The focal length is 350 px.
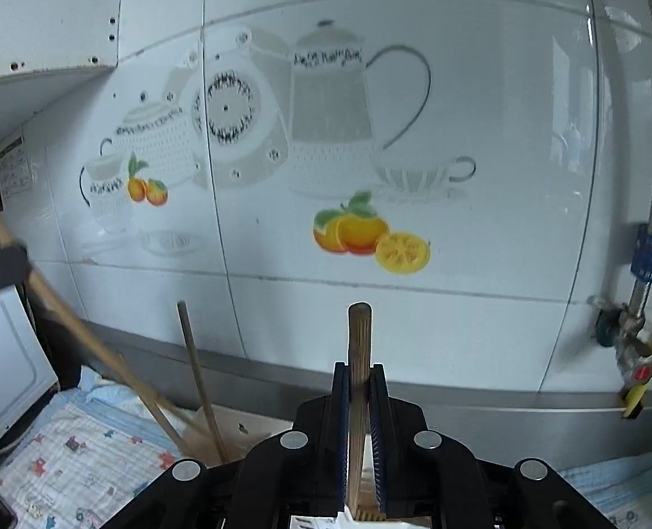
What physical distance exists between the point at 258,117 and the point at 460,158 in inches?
6.59

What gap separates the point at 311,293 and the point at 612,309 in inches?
11.32

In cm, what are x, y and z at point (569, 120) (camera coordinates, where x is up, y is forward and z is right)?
(11.4, 19.6, 18.0)

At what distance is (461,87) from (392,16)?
0.08m

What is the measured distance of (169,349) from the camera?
41.2 centimetres

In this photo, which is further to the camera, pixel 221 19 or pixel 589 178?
pixel 221 19

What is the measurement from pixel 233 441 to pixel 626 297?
391mm

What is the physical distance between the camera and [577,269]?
0.24 metres

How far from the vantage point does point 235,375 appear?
0.37m

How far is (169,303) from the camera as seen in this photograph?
0.39 metres

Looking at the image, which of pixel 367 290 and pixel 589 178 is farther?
pixel 367 290

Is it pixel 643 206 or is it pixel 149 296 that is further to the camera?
pixel 149 296

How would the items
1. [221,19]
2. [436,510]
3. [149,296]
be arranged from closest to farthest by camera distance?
[436,510] < [221,19] < [149,296]

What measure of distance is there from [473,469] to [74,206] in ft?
1.73

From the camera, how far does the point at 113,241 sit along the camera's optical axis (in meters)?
0.39

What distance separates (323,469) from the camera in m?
0.07

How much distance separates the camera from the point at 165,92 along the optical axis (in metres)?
0.29

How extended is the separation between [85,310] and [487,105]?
0.62m

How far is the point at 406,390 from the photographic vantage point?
32.7 cm

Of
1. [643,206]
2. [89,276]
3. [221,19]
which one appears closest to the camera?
[643,206]

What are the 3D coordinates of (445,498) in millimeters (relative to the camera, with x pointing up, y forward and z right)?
(-47, 55, 23)

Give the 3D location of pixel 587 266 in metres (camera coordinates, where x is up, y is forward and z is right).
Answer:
(0.002, 0.233, 0.221)

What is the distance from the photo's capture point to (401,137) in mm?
246
